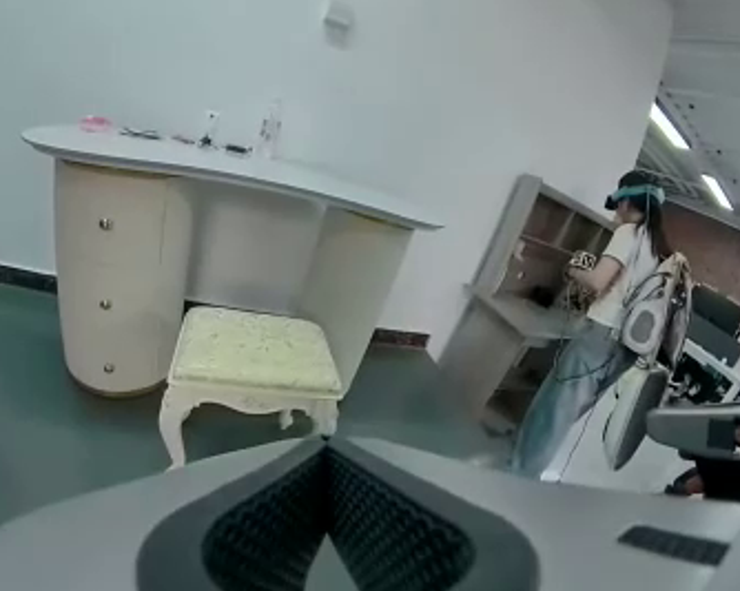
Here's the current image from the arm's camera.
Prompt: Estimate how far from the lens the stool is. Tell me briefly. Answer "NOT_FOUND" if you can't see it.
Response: Estimated at 60.8 cm.

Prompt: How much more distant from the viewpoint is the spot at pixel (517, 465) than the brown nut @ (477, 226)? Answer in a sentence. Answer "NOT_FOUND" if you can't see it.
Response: NOT_FOUND

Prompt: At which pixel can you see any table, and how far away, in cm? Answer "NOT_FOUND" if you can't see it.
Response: (207, 213), 113.2 cm

